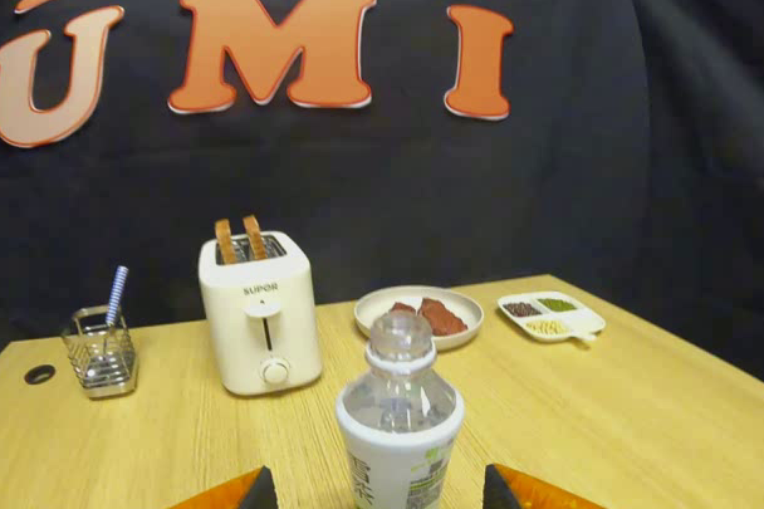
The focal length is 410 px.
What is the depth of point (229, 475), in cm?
31.6
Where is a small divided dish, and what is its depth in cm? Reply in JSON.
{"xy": [551, 318], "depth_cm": 60.9}
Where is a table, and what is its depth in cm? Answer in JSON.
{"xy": [672, 426], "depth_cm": 36.7}
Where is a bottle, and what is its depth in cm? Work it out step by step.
Position in the image: (398, 451)
Endpoints: (344, 439), (455, 439)
Apparent span = 455 − 344 = 111 px
Real span ≈ 4.6 cm
Distance from the camera = focal length × real span ÷ apparent span = 410 × 4.6 ÷ 111 = 17.0 cm
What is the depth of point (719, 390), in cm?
42.2
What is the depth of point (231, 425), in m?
0.382
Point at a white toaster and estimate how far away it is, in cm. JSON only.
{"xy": [260, 318], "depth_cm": 39.6}
